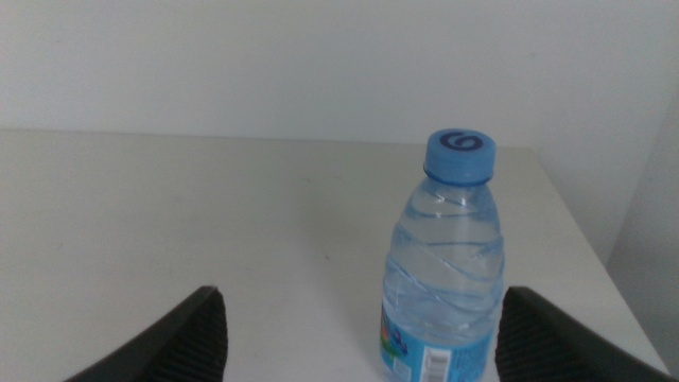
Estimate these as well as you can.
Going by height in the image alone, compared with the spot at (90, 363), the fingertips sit higher.
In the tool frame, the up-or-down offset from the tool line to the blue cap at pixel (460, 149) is 0.6 inches up.
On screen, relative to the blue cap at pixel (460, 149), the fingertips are lower.
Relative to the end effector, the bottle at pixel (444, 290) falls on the right.
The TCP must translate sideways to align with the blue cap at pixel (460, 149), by 1.8 inches right.
